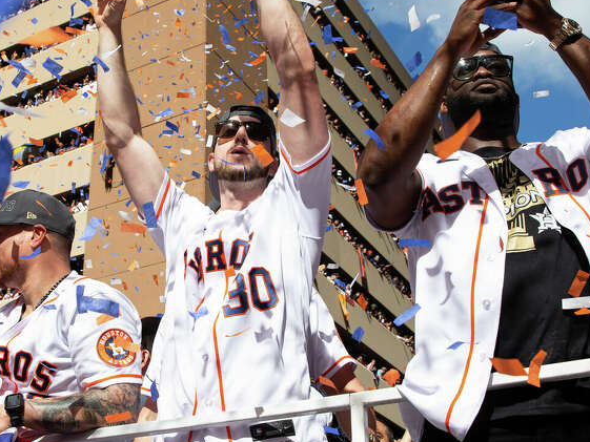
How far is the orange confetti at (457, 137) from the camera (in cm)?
229.3
